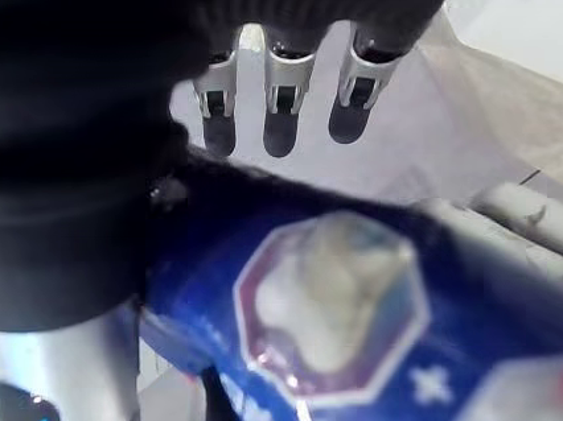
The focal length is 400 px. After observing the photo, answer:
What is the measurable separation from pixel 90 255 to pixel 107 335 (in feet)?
0.068

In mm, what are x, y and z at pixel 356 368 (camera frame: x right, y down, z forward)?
(12, 25, 64)

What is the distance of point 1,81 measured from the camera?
6.3cm

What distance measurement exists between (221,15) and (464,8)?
39.3 centimetres

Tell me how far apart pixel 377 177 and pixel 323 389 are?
0.572 meters

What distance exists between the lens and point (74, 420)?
73 millimetres

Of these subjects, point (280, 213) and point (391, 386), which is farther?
point (280, 213)

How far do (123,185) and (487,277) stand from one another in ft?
0.200

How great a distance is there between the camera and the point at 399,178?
0.628 metres

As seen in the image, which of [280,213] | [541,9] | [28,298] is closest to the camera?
[28,298]

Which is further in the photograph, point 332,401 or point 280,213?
point 280,213

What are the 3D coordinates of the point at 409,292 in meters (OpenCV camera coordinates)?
(0.021, 0.014, 0.070)

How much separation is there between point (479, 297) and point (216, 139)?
0.525ft

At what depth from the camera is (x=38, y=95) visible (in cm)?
4.7

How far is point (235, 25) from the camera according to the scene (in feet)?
0.233

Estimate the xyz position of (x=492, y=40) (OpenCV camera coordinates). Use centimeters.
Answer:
(17.0, -13.9, 37.6)

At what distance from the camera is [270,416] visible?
0.217 feet

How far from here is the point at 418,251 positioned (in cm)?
7.4

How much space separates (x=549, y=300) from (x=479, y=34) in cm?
37.9

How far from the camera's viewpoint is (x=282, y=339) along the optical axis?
68mm

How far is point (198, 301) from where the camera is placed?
0.247 feet

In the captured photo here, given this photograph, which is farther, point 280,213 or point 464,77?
point 464,77

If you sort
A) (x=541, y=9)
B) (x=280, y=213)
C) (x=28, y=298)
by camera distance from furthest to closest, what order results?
(x=541, y=9)
(x=280, y=213)
(x=28, y=298)
